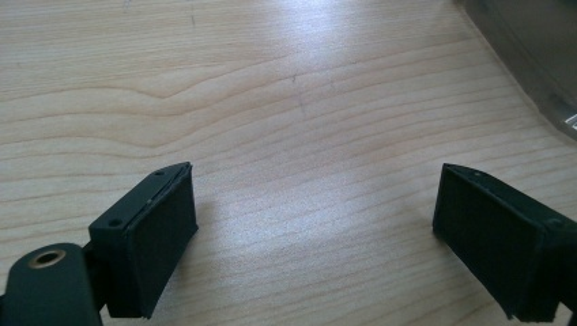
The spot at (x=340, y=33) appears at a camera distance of 147 mm.
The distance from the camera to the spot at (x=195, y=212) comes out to 95 mm.
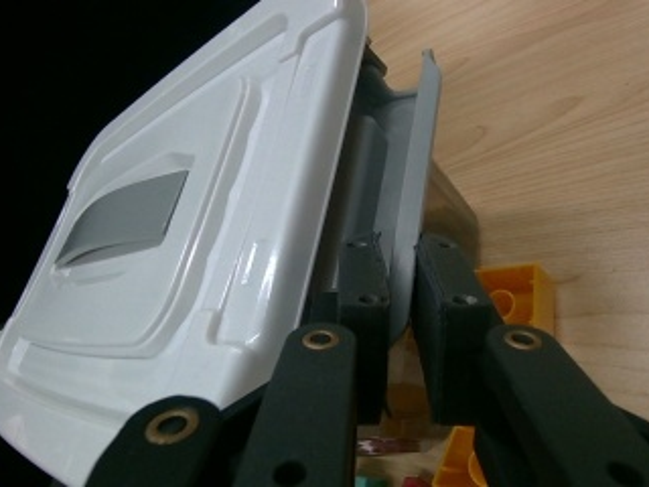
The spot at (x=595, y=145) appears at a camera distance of 191 mm.
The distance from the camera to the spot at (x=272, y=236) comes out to 104 mm.
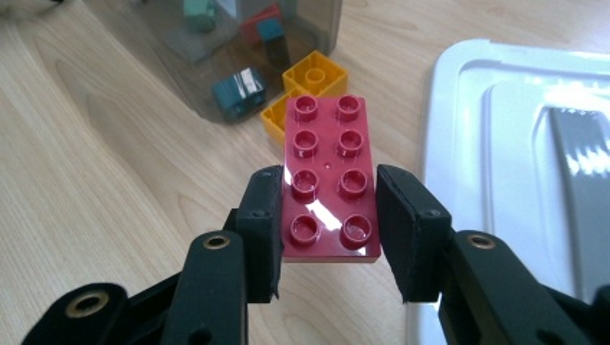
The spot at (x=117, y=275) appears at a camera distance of 176 mm.
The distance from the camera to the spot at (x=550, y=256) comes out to 158 mm.
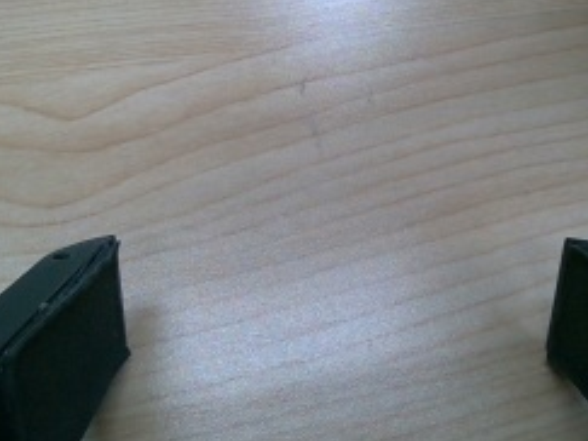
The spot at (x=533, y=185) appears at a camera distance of 120 mm.
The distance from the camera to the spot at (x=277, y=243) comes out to 112 mm.
